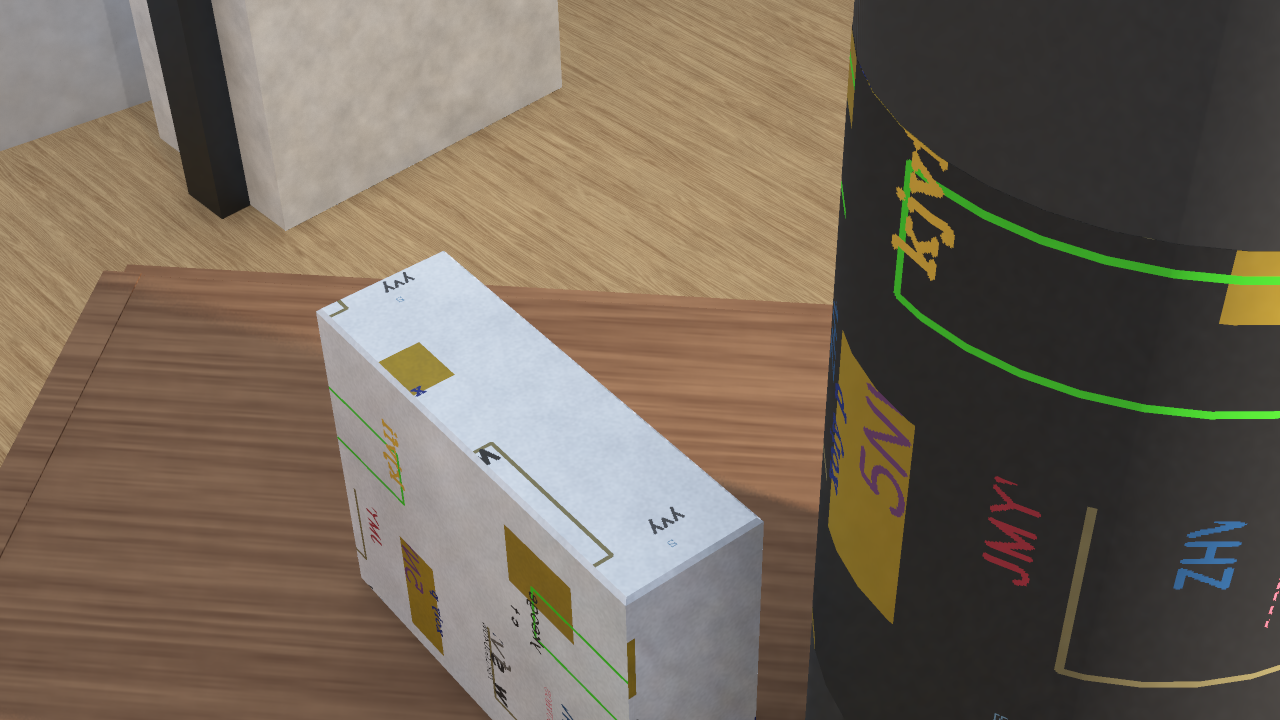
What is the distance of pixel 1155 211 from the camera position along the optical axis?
20.3 cm

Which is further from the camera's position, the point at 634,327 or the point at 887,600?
the point at 634,327

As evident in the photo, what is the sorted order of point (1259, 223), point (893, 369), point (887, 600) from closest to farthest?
point (1259, 223) < point (893, 369) < point (887, 600)

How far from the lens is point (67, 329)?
2448 millimetres

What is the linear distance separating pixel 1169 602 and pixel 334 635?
0.181 m

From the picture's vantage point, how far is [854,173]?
24.3 cm

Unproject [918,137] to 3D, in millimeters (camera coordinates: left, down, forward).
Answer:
(-33, -26, 221)

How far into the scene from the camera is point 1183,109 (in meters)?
0.194

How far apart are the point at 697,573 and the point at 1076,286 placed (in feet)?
0.303

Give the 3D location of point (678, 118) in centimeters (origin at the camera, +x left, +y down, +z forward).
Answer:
(-5.8, -36.4, 279.7)

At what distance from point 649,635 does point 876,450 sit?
52mm

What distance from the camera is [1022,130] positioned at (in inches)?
8.11

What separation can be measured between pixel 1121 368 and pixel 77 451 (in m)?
0.261

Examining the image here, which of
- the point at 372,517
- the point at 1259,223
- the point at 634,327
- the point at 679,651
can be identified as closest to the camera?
the point at 1259,223

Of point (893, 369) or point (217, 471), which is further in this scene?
point (217, 471)

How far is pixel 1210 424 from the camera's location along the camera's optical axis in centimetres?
22.1

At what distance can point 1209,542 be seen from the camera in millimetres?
234

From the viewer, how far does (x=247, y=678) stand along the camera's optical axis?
35.9 centimetres

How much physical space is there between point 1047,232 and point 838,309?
54 mm

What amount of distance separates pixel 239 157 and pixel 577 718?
7.754 feet

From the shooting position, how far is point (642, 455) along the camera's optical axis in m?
0.300

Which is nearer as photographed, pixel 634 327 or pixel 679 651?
pixel 679 651

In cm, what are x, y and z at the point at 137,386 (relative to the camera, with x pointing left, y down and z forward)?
(11.4, 0.6, 42.3)
